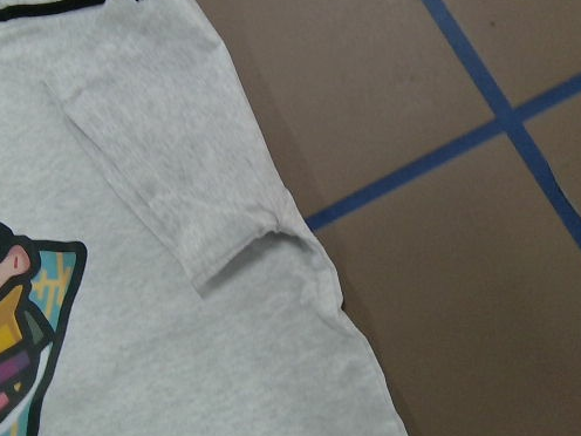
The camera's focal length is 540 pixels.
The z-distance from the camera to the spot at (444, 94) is 32.7 cm.
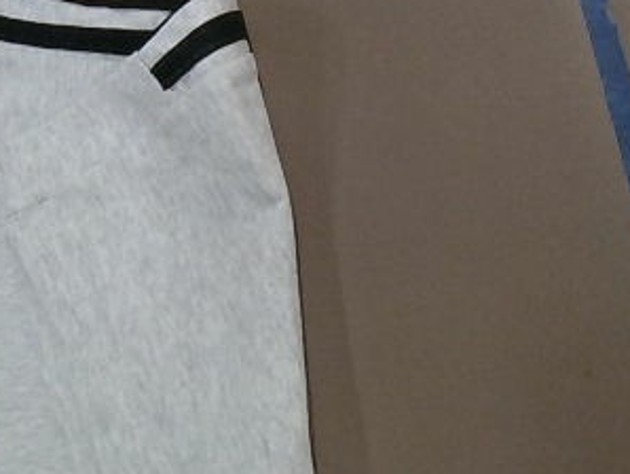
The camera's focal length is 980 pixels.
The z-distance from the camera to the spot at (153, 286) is 38.6 cm.
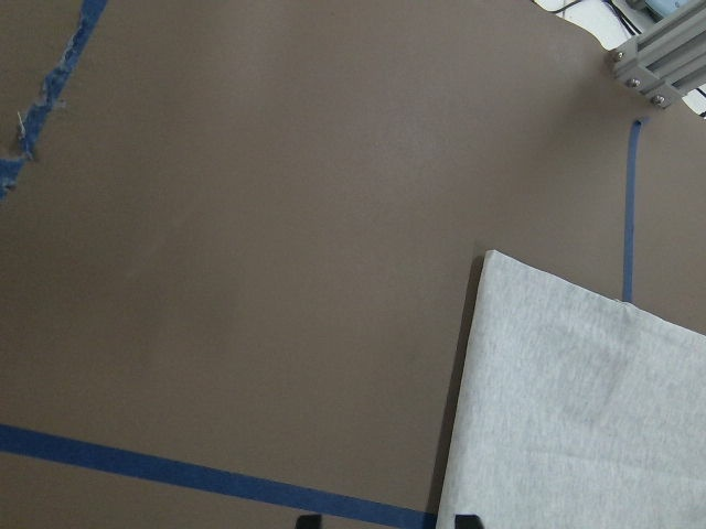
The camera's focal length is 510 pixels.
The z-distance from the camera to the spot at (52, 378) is 21.9 cm.
